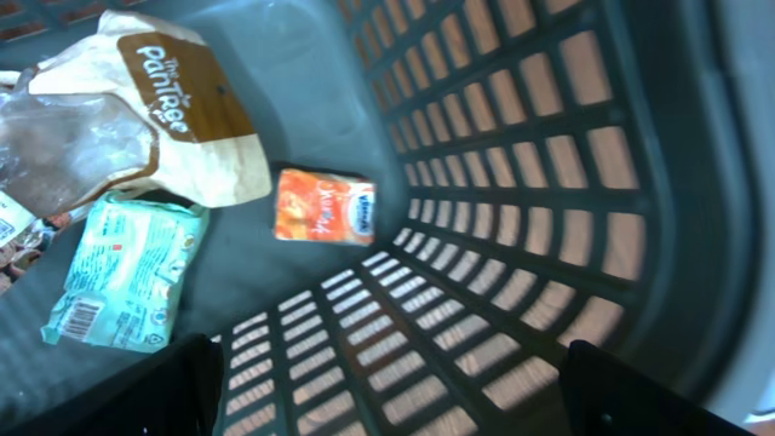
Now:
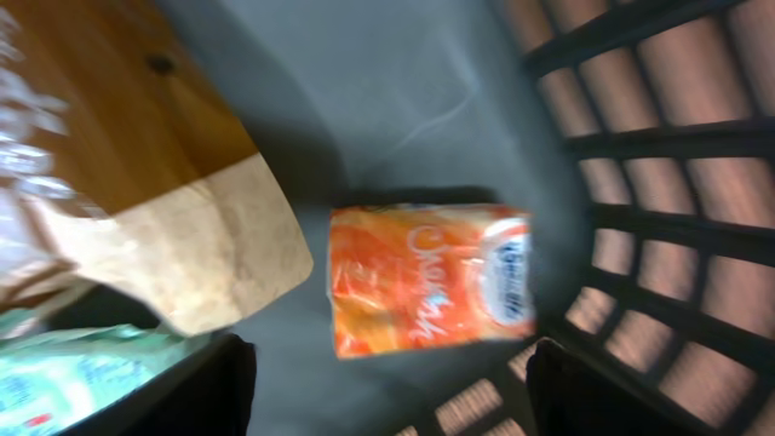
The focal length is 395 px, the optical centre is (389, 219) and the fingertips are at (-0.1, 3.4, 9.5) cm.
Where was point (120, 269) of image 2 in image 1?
[192, 169]
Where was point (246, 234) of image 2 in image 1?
[246, 165]
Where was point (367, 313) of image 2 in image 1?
[293, 217]
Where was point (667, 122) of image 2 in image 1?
[438, 142]
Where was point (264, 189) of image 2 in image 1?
[256, 148]
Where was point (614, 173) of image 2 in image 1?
[415, 170]
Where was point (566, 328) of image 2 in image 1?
[392, 246]
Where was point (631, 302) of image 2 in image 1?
[429, 234]
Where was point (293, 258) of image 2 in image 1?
[263, 183]
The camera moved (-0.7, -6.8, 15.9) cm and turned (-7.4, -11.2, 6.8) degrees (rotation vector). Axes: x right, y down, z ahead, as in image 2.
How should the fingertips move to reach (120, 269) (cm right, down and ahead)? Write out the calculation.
Same point in image 1: (192, 169)
Lens distortion: small
Corrected for the turn = (192, 169) rotated by (7.4, 11.2, -6.8) degrees = (271, 140)
Disparity in x = 271 − 120 = 151 px
Pixels from centre = 271 − 389 = -118 px
Depth = (focal length × move right − pixels from centre × move ahead) / disparity = (395 × (-0.7) − (-118) × 15.9) / 151 = (-276.5 − (-1876.2)) / 151 = 1599.7 / 151 = 10.6 cm
Right of the camera = (x − centre x) × depth / focal length = (120 − 389) × 10.6 / 395 = -7.2 cm
Down from the camera = (y − centre y) × depth / focal length = (269 − 219) × 10.6 / 395 = 1.3 cm
Offset = (right, down, depth) − fingertips = (-7.2, 1.3, 10.6) − (-0.1, 3.4, 9.5) = (-7.1, -2.1, 1.1) cm
If I closed now, would that point be between the fingertips? no
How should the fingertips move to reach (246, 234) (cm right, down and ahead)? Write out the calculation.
Same point in image 1: (246, 165)
Lens distortion: small
Corrected for the turn = (246, 165) rotated by (7.4, 11.2, -6.8) degrees = (318, 128)
Disparity in y = 128 − 234 = -106 px
Pixels from centre = 128 − 219 = -91 px
Depth = (focal length × move down − pixels from centre × move ahead) / disparity = (395 × (-6.8) − (-91) × 15.9) / (-106) = (-2686 − (-1446.9)) / (-106) = -1239.1 / (-106) = 11.7 cm
Right of the camera = (x − centre x) × depth / focal length = (246 − 389) × 11.7 / 395 = -4.2 cm
Down from the camera = (y − centre y) × depth / focal length = (234 − 219) × 11.7 / 395 = 0.4 cm
Offset = (right, down, depth) − fingertips = (-4.2, 0.4, 11.7) − (-0.1, 3.4, 9.5) = (-4.1, -3.0, 2.2) cm
If I closed now, would that point be between the fingertips? no
